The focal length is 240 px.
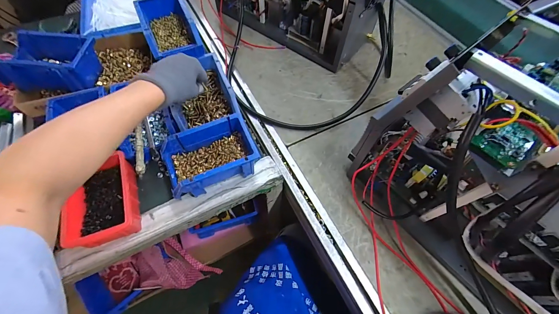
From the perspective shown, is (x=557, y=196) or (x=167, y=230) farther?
(x=167, y=230)

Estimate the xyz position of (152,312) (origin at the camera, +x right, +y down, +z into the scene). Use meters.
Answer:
(-0.523, 0.643, 0.995)

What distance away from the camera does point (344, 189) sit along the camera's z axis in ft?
1.62

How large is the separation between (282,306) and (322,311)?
98 millimetres

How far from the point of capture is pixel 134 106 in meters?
0.31

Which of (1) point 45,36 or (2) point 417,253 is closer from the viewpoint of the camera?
(2) point 417,253

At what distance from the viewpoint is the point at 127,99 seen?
11.88 inches

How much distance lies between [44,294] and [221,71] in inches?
17.53

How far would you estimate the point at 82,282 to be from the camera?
0.59m

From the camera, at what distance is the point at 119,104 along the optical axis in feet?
0.96

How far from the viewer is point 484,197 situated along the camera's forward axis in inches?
13.22

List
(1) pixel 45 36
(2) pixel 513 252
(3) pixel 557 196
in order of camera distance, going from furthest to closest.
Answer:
(1) pixel 45 36 → (2) pixel 513 252 → (3) pixel 557 196

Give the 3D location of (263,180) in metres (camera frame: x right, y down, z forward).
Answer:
(-0.031, 0.045, 0.468)

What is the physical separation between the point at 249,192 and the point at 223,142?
0.11 m

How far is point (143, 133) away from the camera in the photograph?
1.578 ft

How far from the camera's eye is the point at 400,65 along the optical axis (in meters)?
0.68

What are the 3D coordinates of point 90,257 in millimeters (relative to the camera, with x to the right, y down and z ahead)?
(-307, 162, 391)

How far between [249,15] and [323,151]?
0.52 m

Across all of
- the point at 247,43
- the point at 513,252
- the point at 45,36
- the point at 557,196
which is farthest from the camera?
the point at 247,43

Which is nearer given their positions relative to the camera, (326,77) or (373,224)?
(373,224)

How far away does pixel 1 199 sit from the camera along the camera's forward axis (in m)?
0.19

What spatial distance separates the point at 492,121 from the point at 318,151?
12.23 inches

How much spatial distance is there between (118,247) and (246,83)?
452 mm
